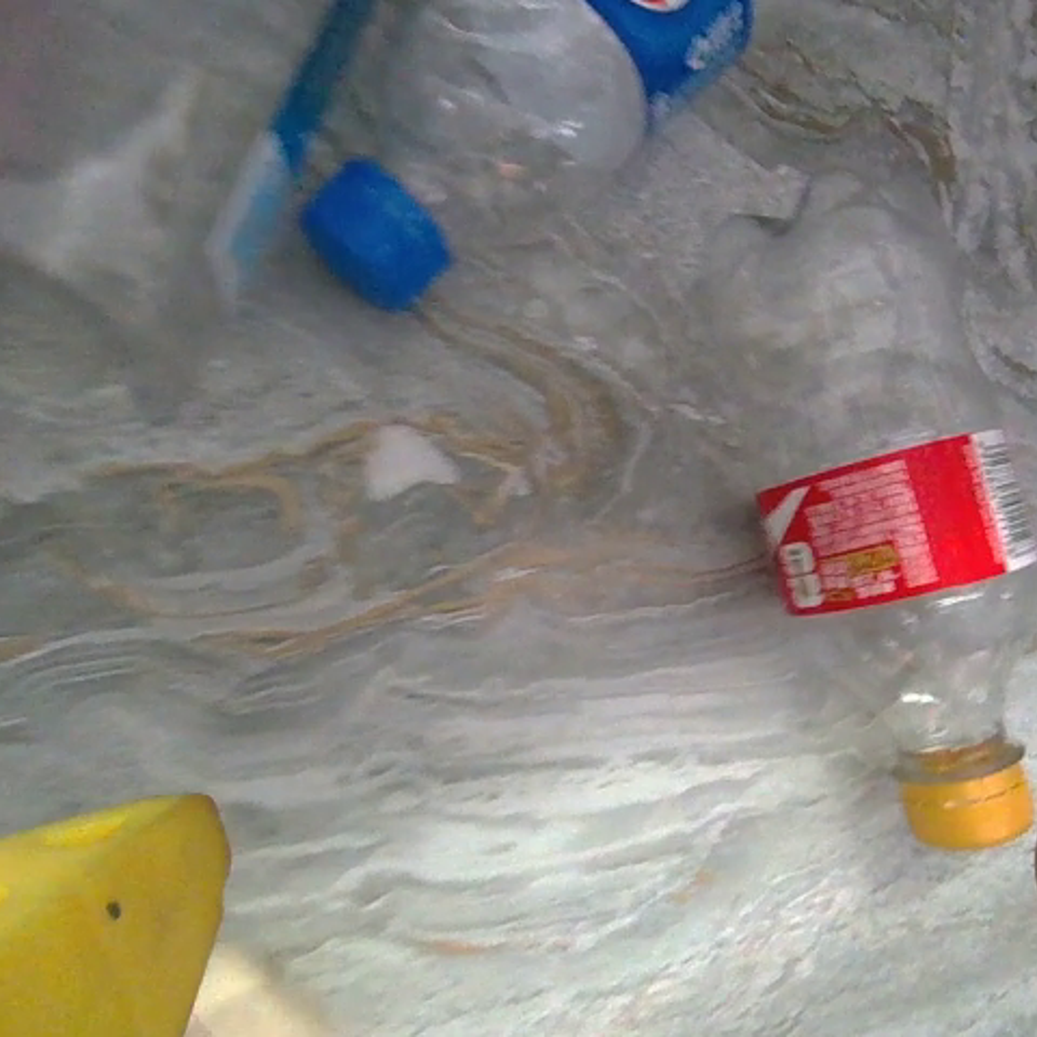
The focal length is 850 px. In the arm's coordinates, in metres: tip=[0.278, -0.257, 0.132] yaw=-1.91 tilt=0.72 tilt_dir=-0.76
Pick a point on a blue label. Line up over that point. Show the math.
Blue label: pixel (675, 35)
Spot straight below the gripper: (462, 760)
Gap right in the picture ≈ 0.032 m
Gap up in the picture ≈ 0.159 m
Picture right, in the arm's axes = (cos(yaw), sin(yaw)) = (cos(-1.91), sin(-1.91)) = (-0.333, -0.943)
Picture up, in the arm's axes = (-sin(yaw), cos(yaw)) = (0.943, -0.333)
Move = gap right × picture right + gap up × picture up = 0.032 × (-0.333, -0.943) + 0.159 × (0.943, -0.333) = (0.139, -0.083) m
New position = tip + move = (0.278, -0.257) + (0.139, -0.083) = (0.417, -0.340) m
Length of the move = √(0.139² + (-0.083)²) = 0.162 m
Lined up already (within 0.02 m)? 0.162 ≥ 0.02, so no
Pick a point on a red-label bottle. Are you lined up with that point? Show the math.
Red-label bottle: pixel (897, 551)
Spot straight below the gripper: (462, 760)
Gap right in the picture ≈ 0.082 m
Gap up in the picture ≈ 0.046 m
Picture right, in the arm's axes = (cos(yaw), sin(yaw)) = (cos(-1.91), sin(-1.91)) = (-0.333, -0.943)
Picture up, in the arm's axes = (-sin(yaw), cos(yaw)) = (0.943, -0.333)
Move = gap right × picture right + gap up × picture up = 0.082 × (-0.333, -0.943) + 0.046 × (0.943, -0.333) = (0.016, -0.093) m
New position = tip + move = (0.278, -0.257) + (0.016, -0.093) = (0.294, -0.350) m
Length of the move = √(0.016² + (-0.093)²) = 0.094 m
Lined up (within 0.02 m)? 0.094 ≥ 0.02, so no
